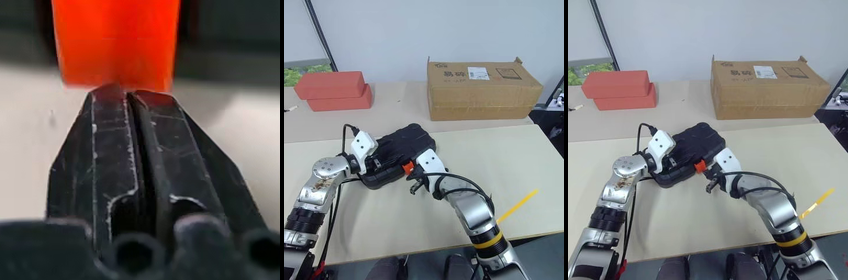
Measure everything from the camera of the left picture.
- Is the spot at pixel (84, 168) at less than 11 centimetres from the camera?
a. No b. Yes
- b.
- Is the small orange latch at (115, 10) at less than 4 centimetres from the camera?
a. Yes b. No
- b.
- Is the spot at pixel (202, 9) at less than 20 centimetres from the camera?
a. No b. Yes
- b.
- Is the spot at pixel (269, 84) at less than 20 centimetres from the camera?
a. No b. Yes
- b.
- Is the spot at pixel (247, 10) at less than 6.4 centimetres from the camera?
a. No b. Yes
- a.
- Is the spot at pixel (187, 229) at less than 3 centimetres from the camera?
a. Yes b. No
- b.
